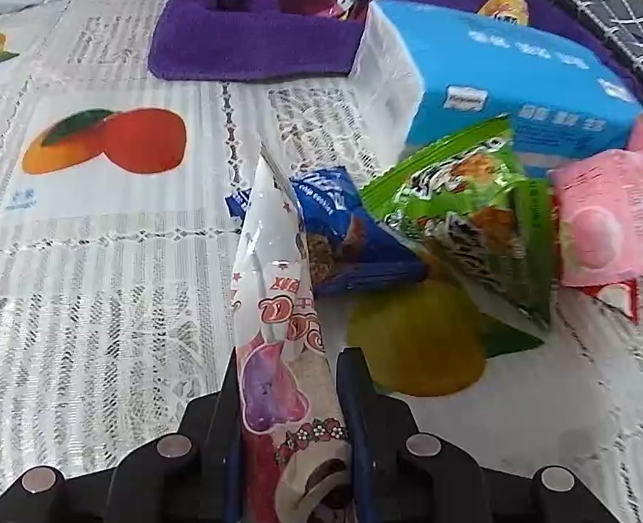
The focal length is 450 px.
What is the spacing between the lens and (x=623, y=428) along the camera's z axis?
0.450 feet

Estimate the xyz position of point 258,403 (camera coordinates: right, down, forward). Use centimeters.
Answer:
(-1.2, 2.8, 8.5)

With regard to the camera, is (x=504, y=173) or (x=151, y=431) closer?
(x=151, y=431)

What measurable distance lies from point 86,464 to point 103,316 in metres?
0.052

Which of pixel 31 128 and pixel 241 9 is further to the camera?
pixel 241 9

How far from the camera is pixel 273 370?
3.50 inches

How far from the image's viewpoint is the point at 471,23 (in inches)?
7.52

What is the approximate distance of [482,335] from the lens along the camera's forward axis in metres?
0.156

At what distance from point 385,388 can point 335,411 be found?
0.057 m

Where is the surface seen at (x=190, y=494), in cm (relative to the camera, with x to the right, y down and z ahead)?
(-2.2, 4.0, 6.6)

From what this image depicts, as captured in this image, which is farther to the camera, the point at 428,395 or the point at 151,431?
the point at 428,395

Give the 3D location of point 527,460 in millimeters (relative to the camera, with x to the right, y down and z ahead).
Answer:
(69, 66, 127)

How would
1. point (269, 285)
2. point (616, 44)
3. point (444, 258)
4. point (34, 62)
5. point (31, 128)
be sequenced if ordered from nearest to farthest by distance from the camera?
1. point (269, 285)
2. point (444, 258)
3. point (31, 128)
4. point (34, 62)
5. point (616, 44)

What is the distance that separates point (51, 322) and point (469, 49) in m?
0.200

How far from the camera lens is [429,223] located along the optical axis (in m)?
0.157

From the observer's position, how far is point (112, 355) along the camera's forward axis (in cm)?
13.1

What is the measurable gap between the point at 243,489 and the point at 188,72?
21.6cm

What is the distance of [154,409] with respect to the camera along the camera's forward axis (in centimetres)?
12.2

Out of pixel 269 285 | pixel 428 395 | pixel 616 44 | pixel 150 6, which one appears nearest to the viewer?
pixel 269 285

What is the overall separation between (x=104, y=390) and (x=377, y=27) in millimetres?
195

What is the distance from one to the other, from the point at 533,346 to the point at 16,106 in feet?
0.928

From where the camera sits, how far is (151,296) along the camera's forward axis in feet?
0.482

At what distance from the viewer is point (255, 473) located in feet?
0.255
